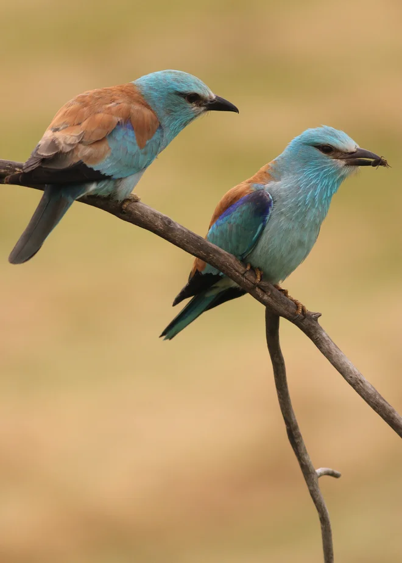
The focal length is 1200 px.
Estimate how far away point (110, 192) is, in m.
1.149
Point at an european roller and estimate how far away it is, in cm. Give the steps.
Position in the image: (106, 145)
Edges: (10, 254), (196, 77)
Apparent span = √((196 - 10)² + (254 - 77)²) = 257 px
Physical span ≈ 24.8 cm
Distance from the camera = focal length · physical span / apparent span = 1200 · 24.8 / 257 = 115.8 cm
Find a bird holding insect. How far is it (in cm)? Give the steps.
Position in the image: (274, 217)
Edges: (164, 338), (347, 135)
Apparent span = √((347 - 164)² + (338 - 135)²) = 273 px
Physical span ≈ 29.4 cm
Distance from the camera = focal length · physical span / apparent span = 1200 · 29.4 / 273 = 129.2 cm
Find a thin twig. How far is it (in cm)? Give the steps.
Position in the image: (296, 433)
Edges: (267, 307), (332, 561)
Apparent span = √((332 - 267)² + (561 - 307)²) = 262 px
Physical span ≈ 24.5 cm
Distance from the camera = focal length · physical span / apparent span = 1200 · 24.5 / 262 = 112.2 cm
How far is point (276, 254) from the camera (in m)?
1.283
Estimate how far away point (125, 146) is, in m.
1.162
